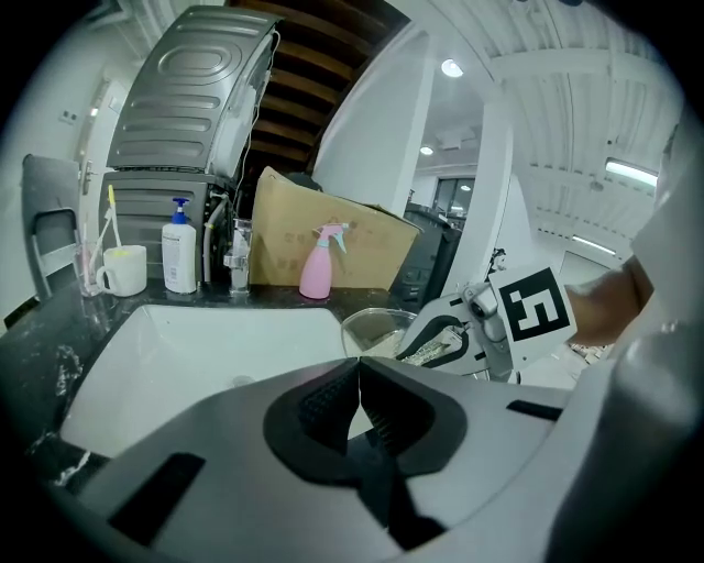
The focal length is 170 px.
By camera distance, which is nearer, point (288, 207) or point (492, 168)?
point (288, 207)

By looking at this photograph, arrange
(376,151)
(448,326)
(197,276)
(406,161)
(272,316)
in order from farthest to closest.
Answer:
(376,151)
(406,161)
(197,276)
(272,316)
(448,326)

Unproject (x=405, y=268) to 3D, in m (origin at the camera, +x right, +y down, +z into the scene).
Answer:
(0.368, -0.067, 1.140)

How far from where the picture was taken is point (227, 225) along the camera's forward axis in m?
0.74

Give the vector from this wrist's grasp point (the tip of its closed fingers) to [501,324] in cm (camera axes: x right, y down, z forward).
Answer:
(13.6, -0.8, 1.8)

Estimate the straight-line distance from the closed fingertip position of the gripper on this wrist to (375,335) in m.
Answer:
0.24

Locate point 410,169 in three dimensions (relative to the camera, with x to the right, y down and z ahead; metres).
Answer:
(0.307, -0.577, 0.767)

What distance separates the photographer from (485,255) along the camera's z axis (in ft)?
3.63

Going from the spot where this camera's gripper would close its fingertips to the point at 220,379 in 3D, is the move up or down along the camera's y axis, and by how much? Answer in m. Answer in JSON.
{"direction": "down", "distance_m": 0.077}

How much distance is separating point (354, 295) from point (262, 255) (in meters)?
0.30

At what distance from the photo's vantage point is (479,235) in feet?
3.72

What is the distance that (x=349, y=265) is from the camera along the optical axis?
0.54 metres

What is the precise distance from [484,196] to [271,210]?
154.3 cm

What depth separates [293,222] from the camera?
0.40 m

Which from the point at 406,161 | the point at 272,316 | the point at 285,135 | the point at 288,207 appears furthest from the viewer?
the point at 285,135

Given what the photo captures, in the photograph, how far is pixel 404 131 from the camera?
0.72m

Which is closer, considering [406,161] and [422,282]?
[406,161]

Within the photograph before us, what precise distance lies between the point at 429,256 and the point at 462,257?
1.021 ft

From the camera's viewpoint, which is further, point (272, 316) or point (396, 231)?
point (396, 231)

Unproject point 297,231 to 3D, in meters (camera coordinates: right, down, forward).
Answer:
(-0.145, -0.123, 0.414)

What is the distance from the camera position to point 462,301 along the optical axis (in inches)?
6.85

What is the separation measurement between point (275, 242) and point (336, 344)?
0.30 m

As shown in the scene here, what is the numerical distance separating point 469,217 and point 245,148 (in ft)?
5.49

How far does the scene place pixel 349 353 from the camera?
0.855 ft

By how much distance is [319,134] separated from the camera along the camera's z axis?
150.3 centimetres

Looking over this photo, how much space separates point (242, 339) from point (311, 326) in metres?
0.14

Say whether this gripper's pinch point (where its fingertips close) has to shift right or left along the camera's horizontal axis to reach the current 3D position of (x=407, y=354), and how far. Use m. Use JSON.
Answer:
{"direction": "right", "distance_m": 0.062}
